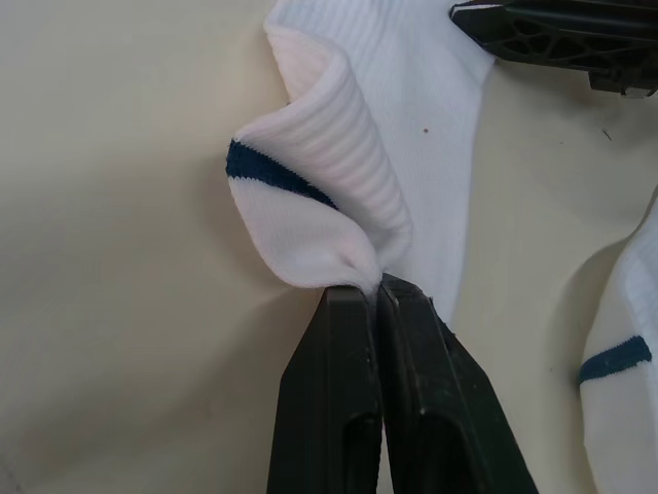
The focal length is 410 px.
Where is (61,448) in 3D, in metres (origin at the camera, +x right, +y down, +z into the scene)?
(-0.050, 0.037, 0.073)

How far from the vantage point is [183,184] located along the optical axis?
3.57 inches

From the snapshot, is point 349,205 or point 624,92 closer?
point 349,205

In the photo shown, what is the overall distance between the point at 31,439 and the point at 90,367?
15 mm

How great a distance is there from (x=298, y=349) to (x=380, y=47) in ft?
0.322

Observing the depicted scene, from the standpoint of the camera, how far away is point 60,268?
80 mm

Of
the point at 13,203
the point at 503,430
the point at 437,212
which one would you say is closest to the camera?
the point at 503,430

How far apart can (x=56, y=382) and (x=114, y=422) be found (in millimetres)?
13

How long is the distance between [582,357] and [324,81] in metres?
0.129

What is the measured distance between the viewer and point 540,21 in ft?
0.469

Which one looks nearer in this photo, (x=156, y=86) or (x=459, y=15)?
(x=156, y=86)

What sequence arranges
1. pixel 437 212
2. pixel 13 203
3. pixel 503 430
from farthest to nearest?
pixel 437 212
pixel 13 203
pixel 503 430

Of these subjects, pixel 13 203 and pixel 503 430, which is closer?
pixel 503 430

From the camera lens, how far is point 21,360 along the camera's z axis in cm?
7.4

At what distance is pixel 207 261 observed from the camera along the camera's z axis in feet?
0.294

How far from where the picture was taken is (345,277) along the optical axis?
3.27 inches

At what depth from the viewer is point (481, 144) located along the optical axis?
0.150 m

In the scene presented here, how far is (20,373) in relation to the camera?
73mm

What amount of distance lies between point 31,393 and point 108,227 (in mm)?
34

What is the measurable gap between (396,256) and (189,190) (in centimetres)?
5.2

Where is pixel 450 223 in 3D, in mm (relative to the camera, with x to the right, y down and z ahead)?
(35, -6, 118)

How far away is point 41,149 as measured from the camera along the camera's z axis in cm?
8.2

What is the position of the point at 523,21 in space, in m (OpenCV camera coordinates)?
(0.070, -0.082, 0.145)
